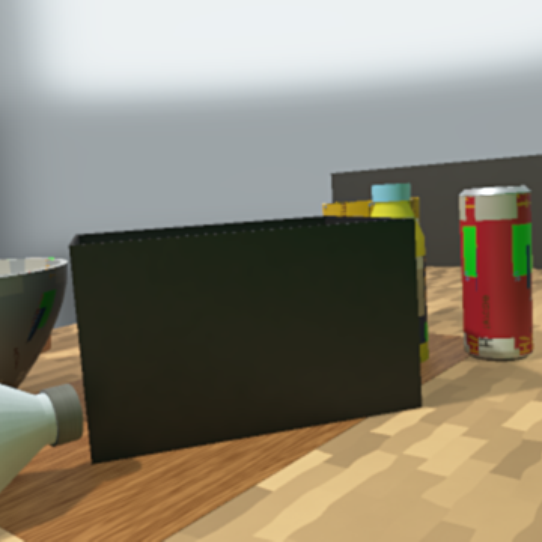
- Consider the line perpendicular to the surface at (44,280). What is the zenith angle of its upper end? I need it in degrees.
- 83 deg
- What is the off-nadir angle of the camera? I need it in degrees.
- 83 deg
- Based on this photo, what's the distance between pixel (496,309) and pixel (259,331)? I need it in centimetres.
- 21.3 centimeters
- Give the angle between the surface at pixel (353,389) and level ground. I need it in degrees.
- 90 deg
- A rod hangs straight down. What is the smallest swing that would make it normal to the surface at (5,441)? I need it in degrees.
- 84 deg
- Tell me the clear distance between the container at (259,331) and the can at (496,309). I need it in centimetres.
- 9.0 centimeters
